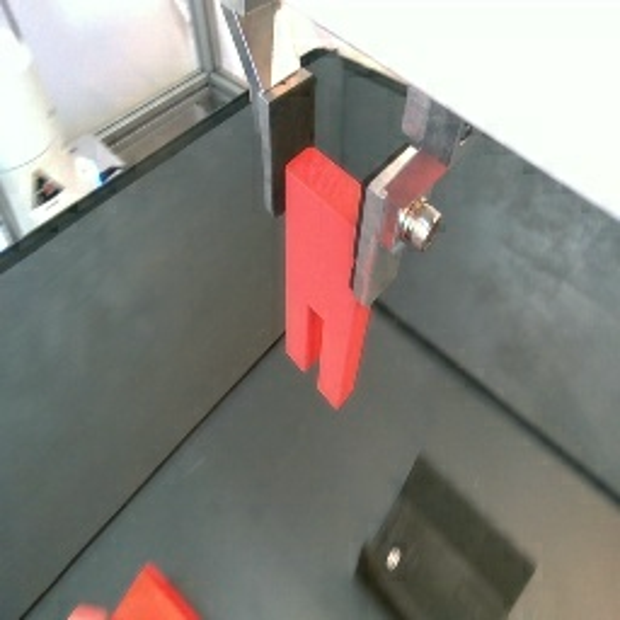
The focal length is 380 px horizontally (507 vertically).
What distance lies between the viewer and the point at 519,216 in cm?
43.6

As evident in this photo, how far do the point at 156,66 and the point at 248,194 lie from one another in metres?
0.613

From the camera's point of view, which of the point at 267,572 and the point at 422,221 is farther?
the point at 267,572

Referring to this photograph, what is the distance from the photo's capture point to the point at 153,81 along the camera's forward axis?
91.3cm

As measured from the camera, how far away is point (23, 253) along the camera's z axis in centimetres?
35.7

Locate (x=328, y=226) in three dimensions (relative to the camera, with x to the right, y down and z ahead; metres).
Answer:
(0.010, -0.025, 0.144)

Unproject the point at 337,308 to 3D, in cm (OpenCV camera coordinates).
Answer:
(1.5, -0.1, 16.2)

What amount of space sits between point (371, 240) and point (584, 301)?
0.403 meters

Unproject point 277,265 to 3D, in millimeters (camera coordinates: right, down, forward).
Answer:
(-33, -47, 497)

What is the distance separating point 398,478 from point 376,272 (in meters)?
0.329

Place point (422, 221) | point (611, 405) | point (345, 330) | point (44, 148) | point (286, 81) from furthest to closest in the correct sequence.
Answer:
point (44, 148) → point (611, 405) → point (345, 330) → point (286, 81) → point (422, 221)

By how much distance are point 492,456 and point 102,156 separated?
2.405 ft

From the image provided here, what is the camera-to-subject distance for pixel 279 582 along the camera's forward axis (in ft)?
1.191

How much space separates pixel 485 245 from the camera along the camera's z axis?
452 millimetres

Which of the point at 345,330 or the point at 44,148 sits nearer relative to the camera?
the point at 345,330

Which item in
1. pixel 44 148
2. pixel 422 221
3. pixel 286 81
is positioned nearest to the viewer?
pixel 422 221

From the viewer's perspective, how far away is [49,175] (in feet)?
1.580

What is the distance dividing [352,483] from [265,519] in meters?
0.096

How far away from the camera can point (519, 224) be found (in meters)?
0.436

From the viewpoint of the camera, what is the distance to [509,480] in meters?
0.404

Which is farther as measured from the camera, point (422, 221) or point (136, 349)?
point (136, 349)

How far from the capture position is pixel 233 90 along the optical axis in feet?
2.876

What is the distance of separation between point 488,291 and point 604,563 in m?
0.228
